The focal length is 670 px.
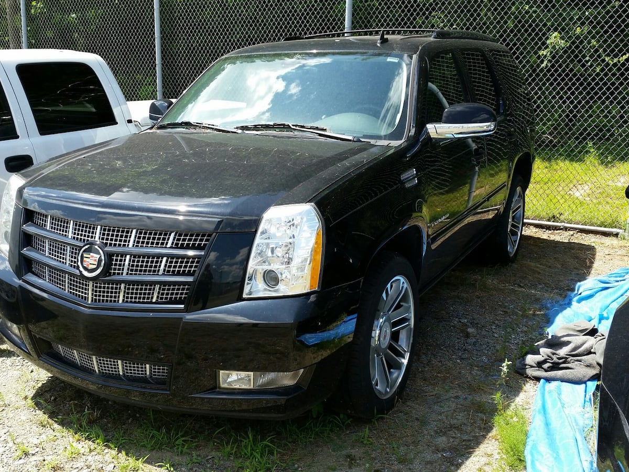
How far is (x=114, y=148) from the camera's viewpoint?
12.6ft

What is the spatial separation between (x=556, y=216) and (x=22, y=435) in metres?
6.21

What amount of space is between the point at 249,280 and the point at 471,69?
296 cm

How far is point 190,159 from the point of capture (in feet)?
11.3

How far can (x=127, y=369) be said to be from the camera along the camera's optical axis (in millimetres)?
2972

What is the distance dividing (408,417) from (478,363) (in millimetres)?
843

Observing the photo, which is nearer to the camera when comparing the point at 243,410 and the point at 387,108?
the point at 243,410

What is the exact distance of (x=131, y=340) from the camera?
283 centimetres

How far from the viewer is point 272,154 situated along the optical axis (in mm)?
3443

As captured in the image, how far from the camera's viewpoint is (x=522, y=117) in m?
5.83

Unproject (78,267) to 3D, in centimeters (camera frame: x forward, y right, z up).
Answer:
(290, -104, -14)

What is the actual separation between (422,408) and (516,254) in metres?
3.01

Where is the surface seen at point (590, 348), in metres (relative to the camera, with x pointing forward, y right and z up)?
(4.11, 1.66, -0.68)

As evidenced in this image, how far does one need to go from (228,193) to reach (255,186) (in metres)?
0.14

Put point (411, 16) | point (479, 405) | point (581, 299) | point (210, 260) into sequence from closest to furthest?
point (210, 260) → point (479, 405) → point (581, 299) → point (411, 16)

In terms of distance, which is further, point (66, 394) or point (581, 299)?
point (581, 299)

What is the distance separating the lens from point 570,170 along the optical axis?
9.87 metres

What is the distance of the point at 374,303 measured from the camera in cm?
314

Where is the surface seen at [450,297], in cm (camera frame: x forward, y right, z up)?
(530, 106, -48)

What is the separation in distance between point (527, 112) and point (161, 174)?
3941mm

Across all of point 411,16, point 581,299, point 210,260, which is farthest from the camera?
point 411,16

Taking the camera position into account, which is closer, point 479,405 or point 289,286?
point 289,286

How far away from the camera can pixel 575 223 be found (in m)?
7.46
